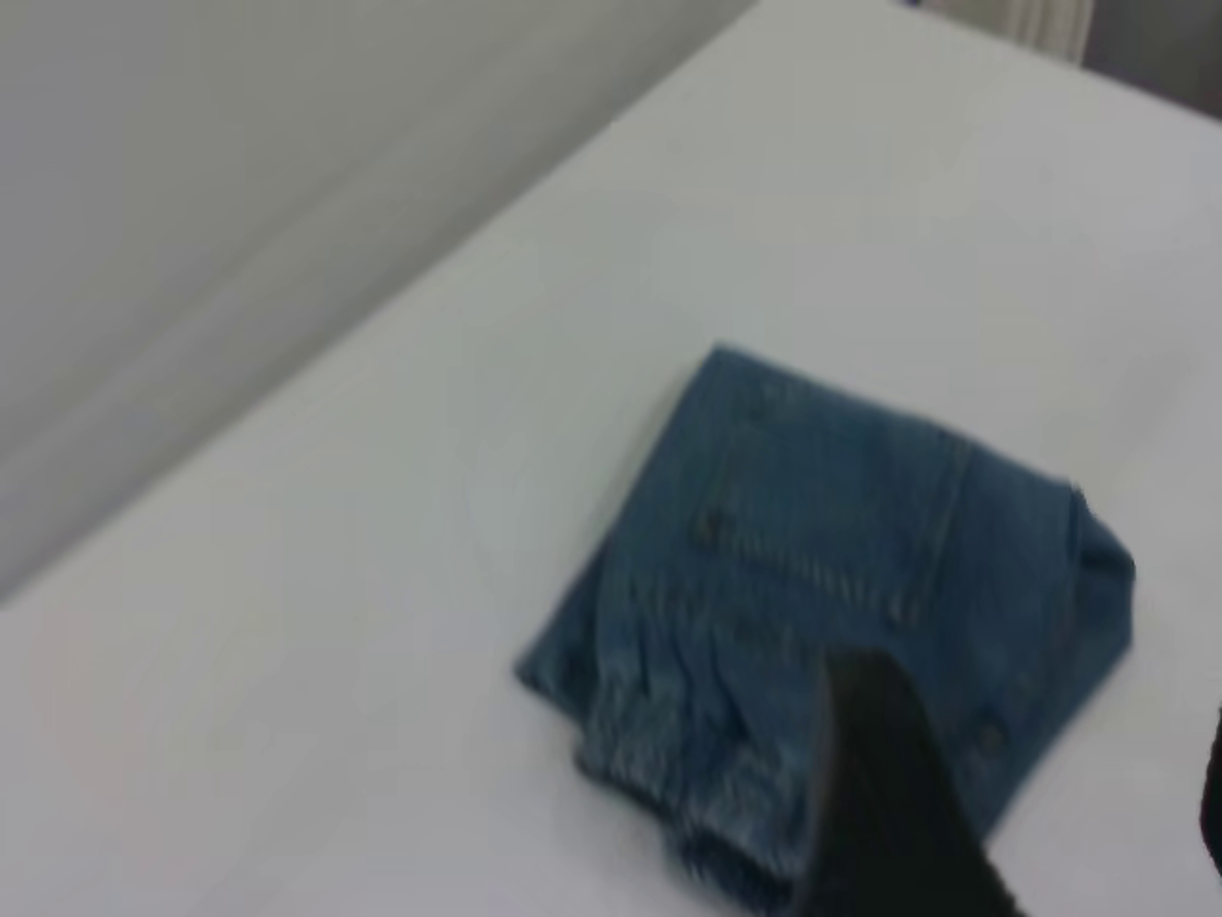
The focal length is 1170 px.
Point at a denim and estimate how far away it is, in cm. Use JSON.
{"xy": [804, 520], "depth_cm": 60.8}
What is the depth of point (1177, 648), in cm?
61.3
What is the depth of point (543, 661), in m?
0.612
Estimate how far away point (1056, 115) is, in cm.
83.1
